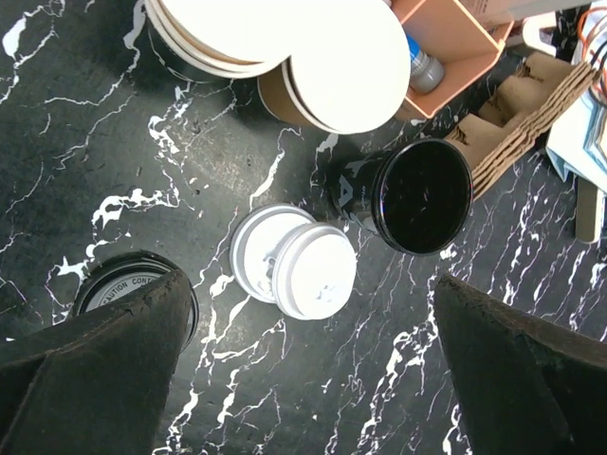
What's the lateral misalignment of the black cup @ (x=400, y=190) relative to the jaws? (Unit: millimetres)
=> Right: 74 millimeters
